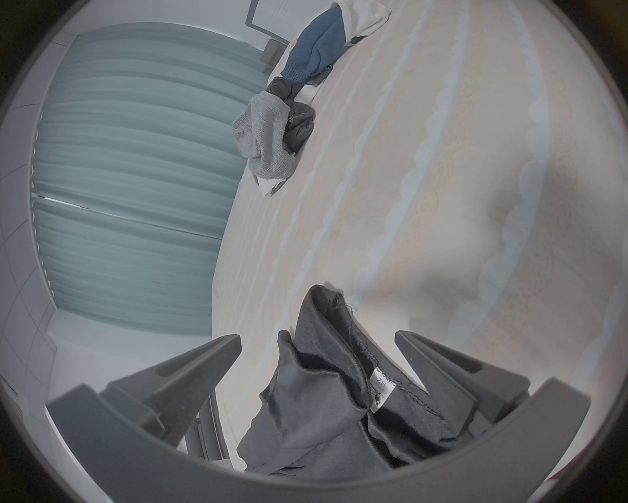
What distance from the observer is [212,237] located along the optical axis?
57.12 inches

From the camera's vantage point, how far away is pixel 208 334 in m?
2.08

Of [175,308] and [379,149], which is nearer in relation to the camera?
[379,149]

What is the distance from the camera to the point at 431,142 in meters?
0.10

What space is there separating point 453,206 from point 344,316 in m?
0.12

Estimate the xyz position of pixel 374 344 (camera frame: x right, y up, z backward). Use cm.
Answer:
(4.5, -6.9, -11.3)

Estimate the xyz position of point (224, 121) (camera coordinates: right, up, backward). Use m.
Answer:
(-0.692, 1.012, -1.018)

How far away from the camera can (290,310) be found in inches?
8.33

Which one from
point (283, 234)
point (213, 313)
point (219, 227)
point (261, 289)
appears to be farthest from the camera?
point (219, 227)

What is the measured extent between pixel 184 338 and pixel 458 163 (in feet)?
9.50

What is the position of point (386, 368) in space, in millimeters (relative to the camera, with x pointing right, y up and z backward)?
(50, -80, -97)

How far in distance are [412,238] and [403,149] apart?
0.08 metres

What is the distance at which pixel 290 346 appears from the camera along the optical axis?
164 millimetres

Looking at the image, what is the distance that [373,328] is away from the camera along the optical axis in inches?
4.59

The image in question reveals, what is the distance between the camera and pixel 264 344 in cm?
25.8

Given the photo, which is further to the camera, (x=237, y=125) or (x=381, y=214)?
(x=237, y=125)

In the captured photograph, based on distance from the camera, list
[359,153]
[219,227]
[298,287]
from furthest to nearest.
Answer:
1. [219,227]
2. [298,287]
3. [359,153]

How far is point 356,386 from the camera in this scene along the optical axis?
0.331 feet

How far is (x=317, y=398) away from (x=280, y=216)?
0.27m

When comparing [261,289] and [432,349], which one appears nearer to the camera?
[432,349]

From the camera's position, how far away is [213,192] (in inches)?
49.76

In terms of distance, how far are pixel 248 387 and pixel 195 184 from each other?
147.1 centimetres

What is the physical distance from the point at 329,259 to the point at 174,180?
1560mm
